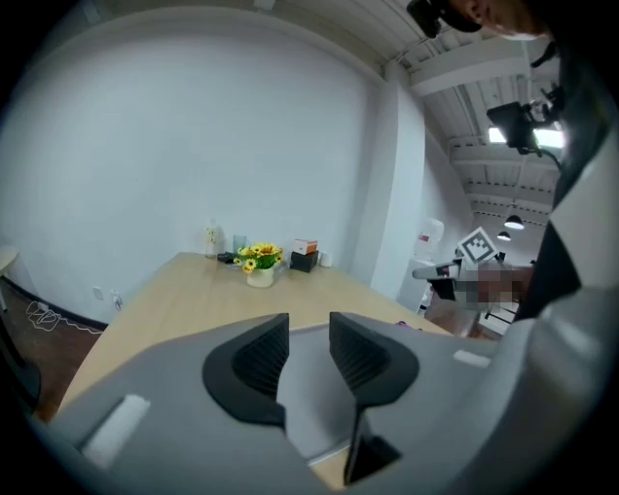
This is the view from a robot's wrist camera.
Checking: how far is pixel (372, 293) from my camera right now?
Approx. 67.5 cm
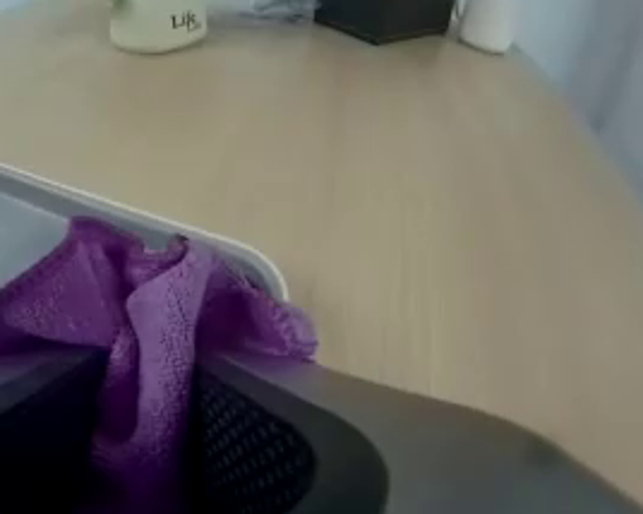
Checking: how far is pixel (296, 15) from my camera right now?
Approx. 47.8 cm
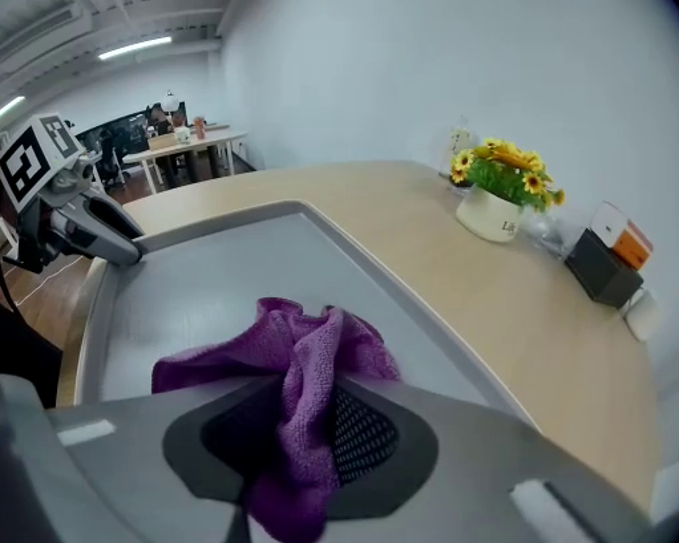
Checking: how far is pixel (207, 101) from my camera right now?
Approx. 263.3 cm
